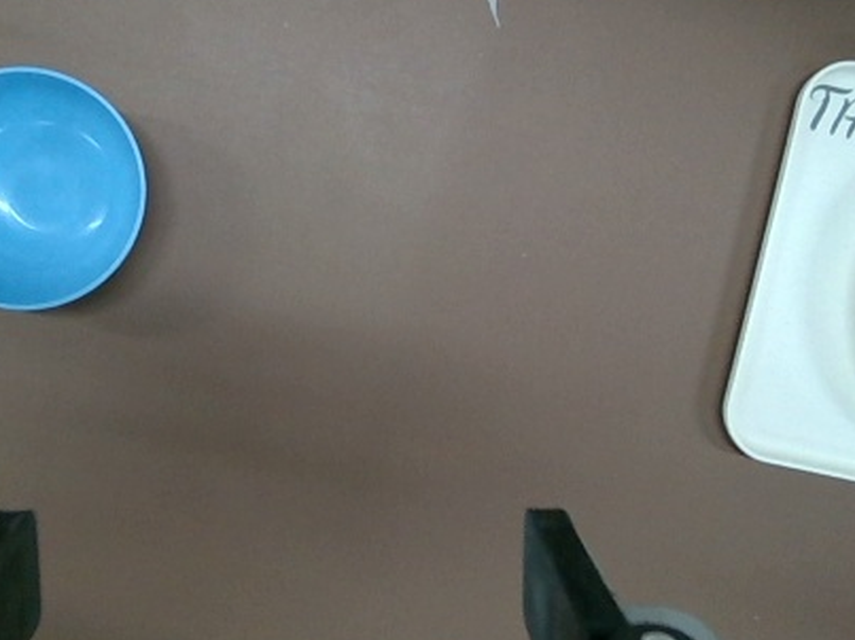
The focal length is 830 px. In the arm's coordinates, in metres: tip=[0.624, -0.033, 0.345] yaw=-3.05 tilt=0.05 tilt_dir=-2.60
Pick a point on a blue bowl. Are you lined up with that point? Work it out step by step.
Blue bowl: at (20, 168)
Spot straight below the gripper: (293, 277)
Offset right in the picture ≈ -0.164 m
Offset up in the picture ≈ 0.072 m
Picture right, in the arm's axes = (cos(yaw), sin(yaw)) = (cos(-3.05), sin(-3.05)) = (-0.996, -0.091)
Picture up, in the arm's axes = (-sin(yaw), cos(yaw)) = (0.091, -0.996)
Move = offset right × picture right + offset up × picture up = -0.164 × (-0.996, -0.091) + 0.072 × (0.091, -0.996) = (0.170, -0.057) m
Goal = tip + move = (0.624, -0.033) + (0.170, -0.057) = (0.794, -0.090) m
Distance to move = √(0.170² + (-0.057)²) = 0.179 m
Lined up (within 0.02 m)? 0.179 ≥ 0.02, so no
